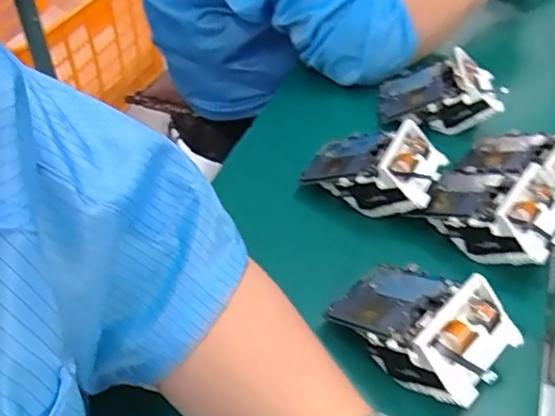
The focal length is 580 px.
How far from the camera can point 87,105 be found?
0.302 m

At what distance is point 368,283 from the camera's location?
1.436 feet

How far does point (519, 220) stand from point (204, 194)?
0.262 metres

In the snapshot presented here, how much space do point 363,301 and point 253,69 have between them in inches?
20.01

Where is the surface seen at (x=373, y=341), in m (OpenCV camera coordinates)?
(0.064, 0.088, 0.384)

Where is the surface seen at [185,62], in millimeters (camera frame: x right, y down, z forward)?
(-142, -225, 901)

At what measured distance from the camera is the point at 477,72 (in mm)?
599

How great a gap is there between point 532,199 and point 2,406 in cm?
40.4

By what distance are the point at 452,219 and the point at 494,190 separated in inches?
1.63

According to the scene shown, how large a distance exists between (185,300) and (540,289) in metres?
0.294

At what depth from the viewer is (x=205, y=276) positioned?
0.305 metres

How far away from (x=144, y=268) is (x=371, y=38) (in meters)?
0.422

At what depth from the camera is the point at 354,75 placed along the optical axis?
0.649m

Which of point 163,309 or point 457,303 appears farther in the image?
point 457,303

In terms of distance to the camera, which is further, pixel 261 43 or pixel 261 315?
pixel 261 43

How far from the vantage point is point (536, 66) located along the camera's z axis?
0.735m

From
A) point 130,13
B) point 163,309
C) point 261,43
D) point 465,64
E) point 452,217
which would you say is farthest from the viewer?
point 130,13

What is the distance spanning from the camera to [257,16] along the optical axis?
68.4 cm

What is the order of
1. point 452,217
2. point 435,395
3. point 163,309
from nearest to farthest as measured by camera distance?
point 163,309 < point 435,395 < point 452,217

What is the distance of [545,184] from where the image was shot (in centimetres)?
46.7

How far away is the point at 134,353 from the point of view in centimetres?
30.9

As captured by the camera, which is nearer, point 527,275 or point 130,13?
point 527,275

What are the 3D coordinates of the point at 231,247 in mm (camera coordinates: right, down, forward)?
(-25, 21, 317)
